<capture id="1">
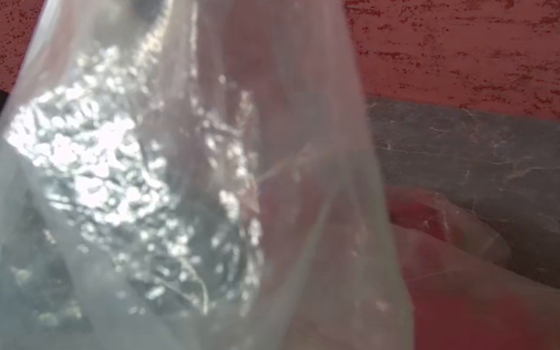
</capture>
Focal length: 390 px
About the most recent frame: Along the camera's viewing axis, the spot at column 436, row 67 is 56.1 centimeters out.
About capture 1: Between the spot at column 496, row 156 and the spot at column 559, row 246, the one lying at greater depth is the spot at column 496, row 156.
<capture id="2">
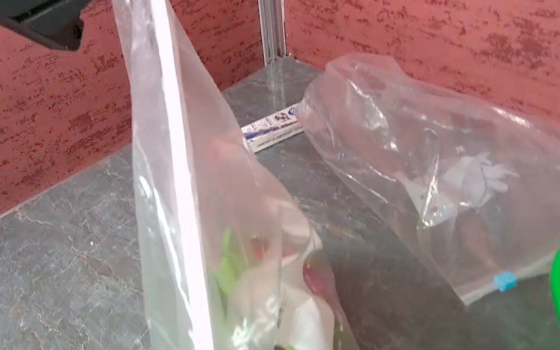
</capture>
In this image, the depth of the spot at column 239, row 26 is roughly 78.3 centimeters.
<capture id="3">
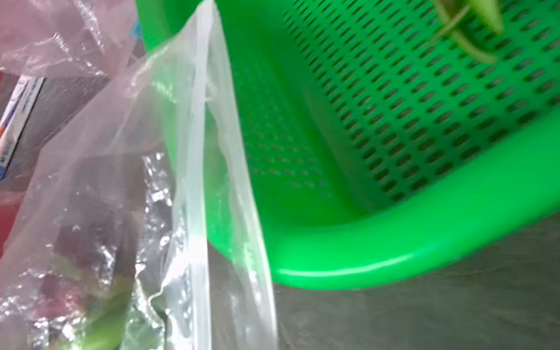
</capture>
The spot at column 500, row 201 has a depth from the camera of 8.9 centimeters.
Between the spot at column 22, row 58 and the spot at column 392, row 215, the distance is 39.0 centimeters.
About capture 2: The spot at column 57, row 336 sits 39.1 centimeters from the camera.
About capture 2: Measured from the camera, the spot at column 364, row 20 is 66.6 centimeters away.
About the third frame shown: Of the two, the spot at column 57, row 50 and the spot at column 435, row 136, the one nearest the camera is the spot at column 435, row 136.
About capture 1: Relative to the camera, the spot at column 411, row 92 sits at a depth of 61.4 centimeters.
